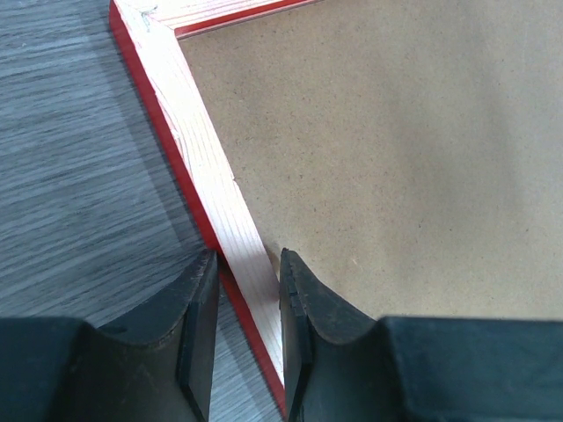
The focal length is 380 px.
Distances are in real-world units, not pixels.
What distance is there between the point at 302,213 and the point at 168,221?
0.180 ft

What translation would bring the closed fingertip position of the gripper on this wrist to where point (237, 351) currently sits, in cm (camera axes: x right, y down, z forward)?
(-0.4, 3.8, 0.4)

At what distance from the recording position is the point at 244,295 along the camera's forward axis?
14.4 cm

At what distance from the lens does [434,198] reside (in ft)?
0.647

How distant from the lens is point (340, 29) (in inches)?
6.82

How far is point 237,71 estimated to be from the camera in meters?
0.150

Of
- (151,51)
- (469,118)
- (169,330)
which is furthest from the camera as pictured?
(469,118)

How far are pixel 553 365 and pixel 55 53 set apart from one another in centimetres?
15.3

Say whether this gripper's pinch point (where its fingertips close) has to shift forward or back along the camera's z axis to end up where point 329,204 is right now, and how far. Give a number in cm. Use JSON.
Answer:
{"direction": "forward", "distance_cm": 1.8}

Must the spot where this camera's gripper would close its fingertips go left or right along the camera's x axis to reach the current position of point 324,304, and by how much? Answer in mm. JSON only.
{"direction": "right", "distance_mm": 24}

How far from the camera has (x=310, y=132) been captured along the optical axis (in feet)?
0.536

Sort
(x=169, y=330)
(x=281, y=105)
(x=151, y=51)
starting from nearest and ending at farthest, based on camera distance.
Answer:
(x=169, y=330) → (x=151, y=51) → (x=281, y=105)

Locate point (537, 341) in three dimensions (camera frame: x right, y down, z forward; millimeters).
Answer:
(22, 11, 35)

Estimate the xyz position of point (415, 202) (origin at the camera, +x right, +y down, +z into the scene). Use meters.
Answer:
(0.065, -0.004, 0.191)

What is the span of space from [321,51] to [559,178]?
0.181m

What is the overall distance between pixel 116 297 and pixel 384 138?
136 mm

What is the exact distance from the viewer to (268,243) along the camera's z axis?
153 mm

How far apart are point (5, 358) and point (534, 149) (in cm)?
27.5

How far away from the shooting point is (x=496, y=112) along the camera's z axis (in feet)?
0.726

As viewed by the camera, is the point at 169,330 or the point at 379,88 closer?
the point at 169,330

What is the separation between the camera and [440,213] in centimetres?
19.9

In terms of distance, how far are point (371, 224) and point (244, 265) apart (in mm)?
66

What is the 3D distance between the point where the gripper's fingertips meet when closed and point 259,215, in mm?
18

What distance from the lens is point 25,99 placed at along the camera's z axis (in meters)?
0.121

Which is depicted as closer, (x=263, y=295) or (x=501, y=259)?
(x=263, y=295)

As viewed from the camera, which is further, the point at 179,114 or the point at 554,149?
the point at 554,149

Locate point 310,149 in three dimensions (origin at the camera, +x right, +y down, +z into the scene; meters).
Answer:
(0.012, -0.026, 0.163)
